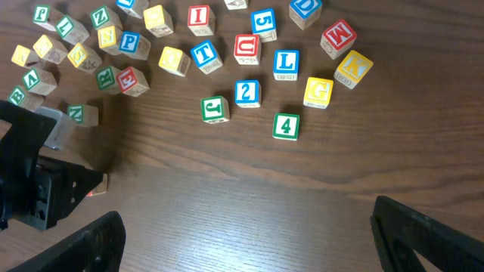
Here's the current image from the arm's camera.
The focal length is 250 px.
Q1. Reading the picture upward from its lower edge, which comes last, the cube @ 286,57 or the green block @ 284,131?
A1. the cube

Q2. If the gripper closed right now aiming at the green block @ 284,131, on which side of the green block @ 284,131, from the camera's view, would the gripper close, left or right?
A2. left

